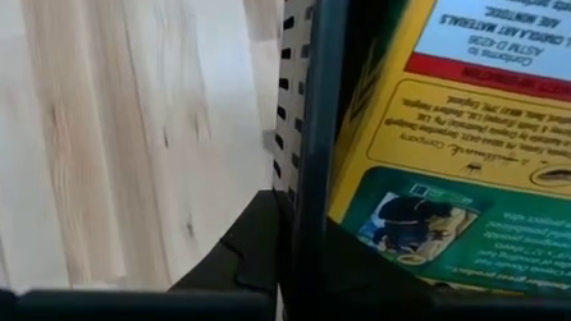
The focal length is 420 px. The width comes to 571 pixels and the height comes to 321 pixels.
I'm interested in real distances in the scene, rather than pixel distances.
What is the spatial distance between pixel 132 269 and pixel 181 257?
0.040 meters

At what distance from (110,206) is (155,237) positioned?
0.146ft

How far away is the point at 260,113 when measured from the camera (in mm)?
359

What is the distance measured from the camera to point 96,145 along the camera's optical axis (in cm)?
31.8

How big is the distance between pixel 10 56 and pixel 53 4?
0.052 m

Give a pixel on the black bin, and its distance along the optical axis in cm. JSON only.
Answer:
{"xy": [320, 96], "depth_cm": 6.7}

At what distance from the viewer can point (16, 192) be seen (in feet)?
0.989

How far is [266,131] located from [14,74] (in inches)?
8.11

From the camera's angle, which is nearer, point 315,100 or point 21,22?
point 315,100

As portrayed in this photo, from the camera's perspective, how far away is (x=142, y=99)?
0.326 m

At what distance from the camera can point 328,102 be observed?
6.8cm

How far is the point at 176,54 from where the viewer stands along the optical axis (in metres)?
0.332

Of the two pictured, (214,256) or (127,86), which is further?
(127,86)

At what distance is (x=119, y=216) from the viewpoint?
0.329m

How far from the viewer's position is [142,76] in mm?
325

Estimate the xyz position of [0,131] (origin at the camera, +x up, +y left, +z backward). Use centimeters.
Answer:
(2.2, 21.8, -29.4)

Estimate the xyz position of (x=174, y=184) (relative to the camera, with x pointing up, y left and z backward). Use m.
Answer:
(-0.020, 0.093, -0.341)
